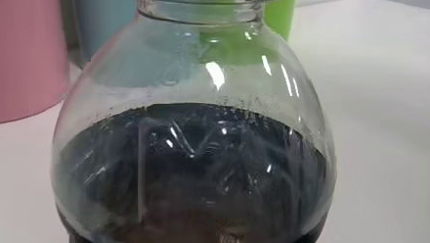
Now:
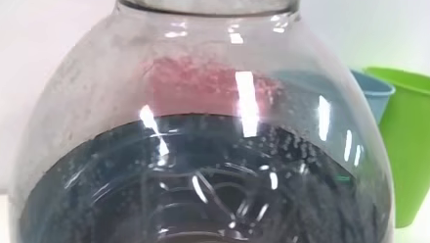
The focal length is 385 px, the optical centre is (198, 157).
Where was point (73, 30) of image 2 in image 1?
out of view
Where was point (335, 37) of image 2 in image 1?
out of view
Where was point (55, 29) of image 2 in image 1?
out of view
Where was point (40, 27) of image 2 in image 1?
out of view
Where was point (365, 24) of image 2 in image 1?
out of view
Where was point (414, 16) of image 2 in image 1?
out of view
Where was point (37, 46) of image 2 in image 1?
out of view
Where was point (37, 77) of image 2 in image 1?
out of view
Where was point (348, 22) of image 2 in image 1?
out of view
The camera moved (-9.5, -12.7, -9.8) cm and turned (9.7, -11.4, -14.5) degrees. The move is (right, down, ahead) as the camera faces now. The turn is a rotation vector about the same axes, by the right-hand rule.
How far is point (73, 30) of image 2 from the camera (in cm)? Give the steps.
In image 1: out of view, so can't triangulate
Depth by eye ≈ 47.6 cm
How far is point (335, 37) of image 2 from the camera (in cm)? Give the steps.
In image 1: out of view, so can't triangulate
Depth by eye ≈ 59.8 cm
